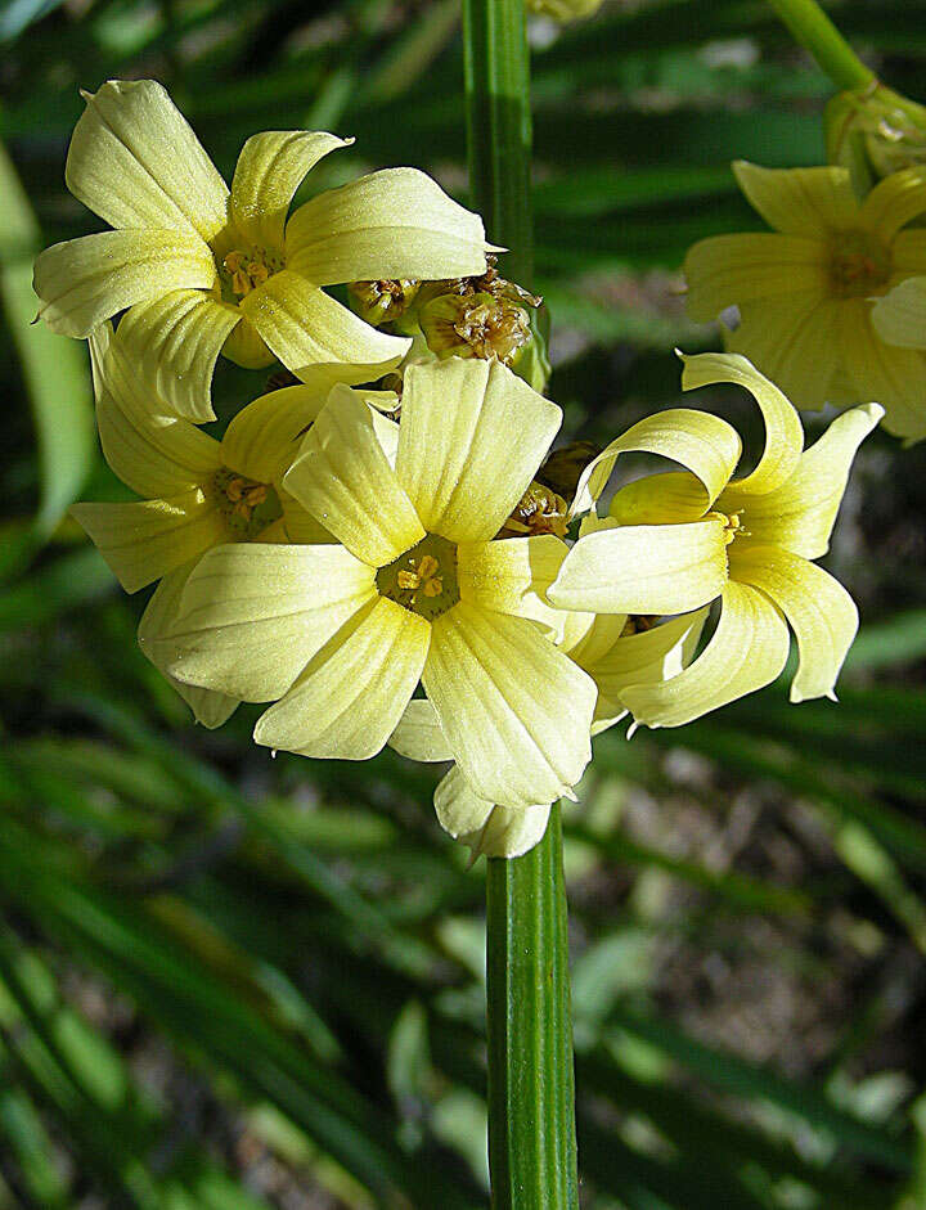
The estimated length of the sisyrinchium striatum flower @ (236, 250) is 2.5 centimetres.
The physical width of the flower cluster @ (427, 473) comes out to 5.1 centimetres.
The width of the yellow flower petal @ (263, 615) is 0.8 centimetres.
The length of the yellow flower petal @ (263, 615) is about 1.2 centimetres.
